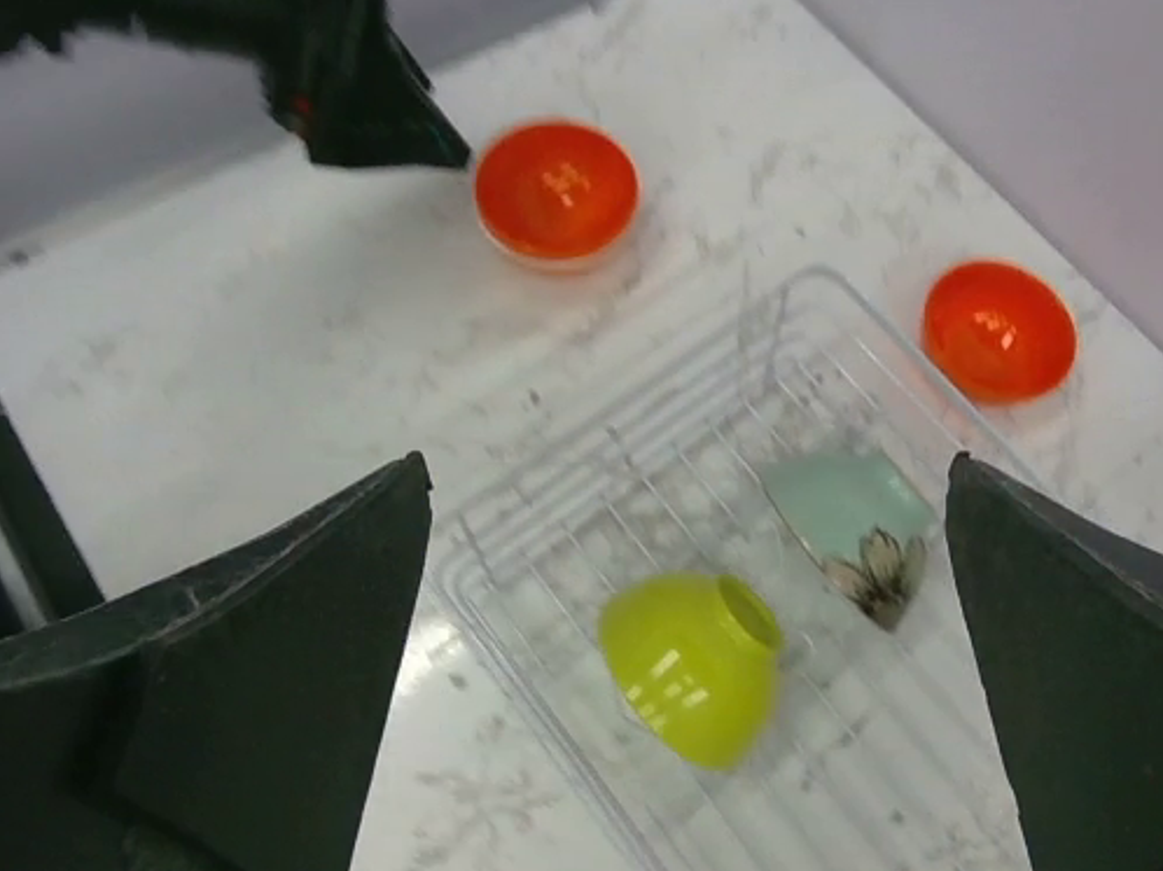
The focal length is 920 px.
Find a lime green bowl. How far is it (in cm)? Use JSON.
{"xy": [692, 643], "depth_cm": 45.7}
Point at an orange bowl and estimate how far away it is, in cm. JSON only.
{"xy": [998, 328], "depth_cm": 67.4}
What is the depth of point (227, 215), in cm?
66.9
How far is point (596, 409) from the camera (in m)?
0.636
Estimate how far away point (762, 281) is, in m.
0.702
